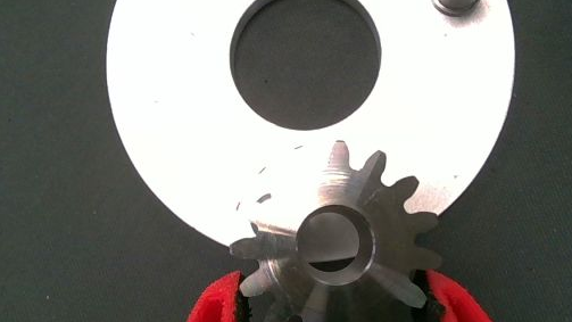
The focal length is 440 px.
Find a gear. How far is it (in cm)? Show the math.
Pixel: (378, 262)
Edges: (290, 182), (378, 303)
Size in pixels = sqrt((378 - 290)**2 + (303 - 182)**2) = 150 px
Real size ~ 2.8 cm
Distance from the camera = focal length * real size / size in pixels = 440 * 2.8 / 150 = 8.2 cm
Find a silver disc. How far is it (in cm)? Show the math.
Pixel: (433, 109)
Edges: (107, 74), (513, 74)
Size in pixels = 513 - 107 = 406 px
Real size ~ 13.4 cm
Distance from the camera = focal length * real size / size in pixels = 440 * 13.4 / 406 = 14.5 cm
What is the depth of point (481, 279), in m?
0.144
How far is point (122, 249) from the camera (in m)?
0.150
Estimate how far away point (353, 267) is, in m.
0.086
